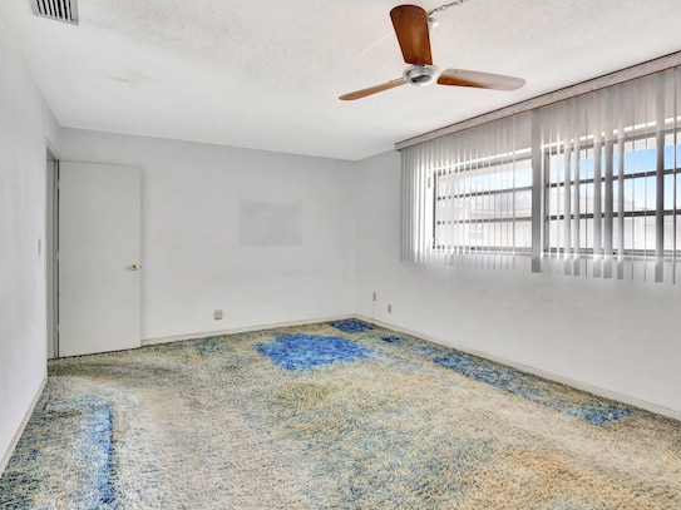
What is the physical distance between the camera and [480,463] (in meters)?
2.23

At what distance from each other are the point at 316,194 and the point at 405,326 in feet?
7.38

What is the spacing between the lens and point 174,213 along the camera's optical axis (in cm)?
477

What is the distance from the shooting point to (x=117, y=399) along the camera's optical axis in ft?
9.96

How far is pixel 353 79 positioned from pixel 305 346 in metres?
2.88

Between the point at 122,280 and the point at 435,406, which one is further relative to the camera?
the point at 122,280

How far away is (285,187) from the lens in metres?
5.53

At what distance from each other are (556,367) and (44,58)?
4623mm

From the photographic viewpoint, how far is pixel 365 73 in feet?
9.58

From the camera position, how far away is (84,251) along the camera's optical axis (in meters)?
4.18

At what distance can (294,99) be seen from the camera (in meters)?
3.45

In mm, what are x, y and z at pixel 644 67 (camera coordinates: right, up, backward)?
(2042, 1267, -2726)

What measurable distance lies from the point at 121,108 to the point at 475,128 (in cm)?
344

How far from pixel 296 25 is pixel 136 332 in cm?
370

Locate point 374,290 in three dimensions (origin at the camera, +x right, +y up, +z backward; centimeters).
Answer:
(49, -51, -580)

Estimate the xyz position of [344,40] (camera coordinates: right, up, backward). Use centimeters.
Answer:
(2, 132, -244)

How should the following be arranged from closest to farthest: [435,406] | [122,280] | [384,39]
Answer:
[384,39], [435,406], [122,280]

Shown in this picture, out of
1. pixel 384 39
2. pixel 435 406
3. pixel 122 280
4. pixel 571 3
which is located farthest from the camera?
pixel 122 280

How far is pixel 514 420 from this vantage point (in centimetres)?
276

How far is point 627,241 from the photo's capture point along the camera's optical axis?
2961mm

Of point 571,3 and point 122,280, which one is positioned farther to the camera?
point 122,280

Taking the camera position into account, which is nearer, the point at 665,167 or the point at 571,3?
the point at 571,3

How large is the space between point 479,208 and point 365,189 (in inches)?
85.2
